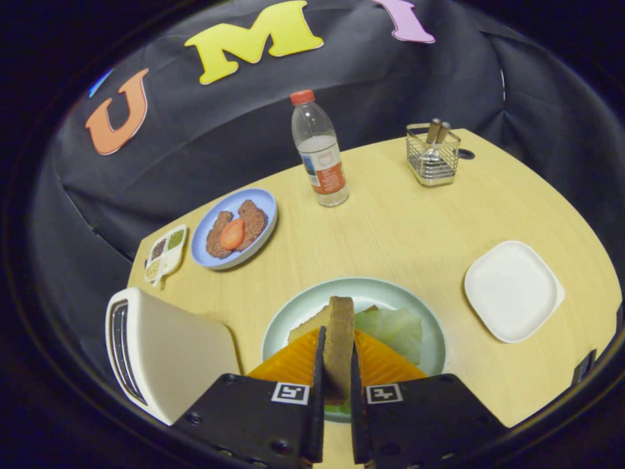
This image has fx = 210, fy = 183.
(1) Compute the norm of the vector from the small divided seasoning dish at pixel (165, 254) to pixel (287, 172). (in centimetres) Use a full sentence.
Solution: From the small divided seasoning dish at pixel (165, 254) to pixel (287, 172) it is 38.4 centimetres.
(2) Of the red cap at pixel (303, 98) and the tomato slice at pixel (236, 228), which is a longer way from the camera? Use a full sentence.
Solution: Depth comparison of the red cap at pixel (303, 98) and the tomato slice at pixel (236, 228): the farther is the tomato slice.
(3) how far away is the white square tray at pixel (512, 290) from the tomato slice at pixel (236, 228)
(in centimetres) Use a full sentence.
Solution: The real-world distance between the tomato slice at pixel (236, 228) and the white square tray at pixel (512, 290) is approximately 46.6 centimetres.
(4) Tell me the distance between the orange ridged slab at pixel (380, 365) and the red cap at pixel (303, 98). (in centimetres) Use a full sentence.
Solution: As the crow flies, the orange ridged slab at pixel (380, 365) to the red cap at pixel (303, 98) is 32.1 centimetres.
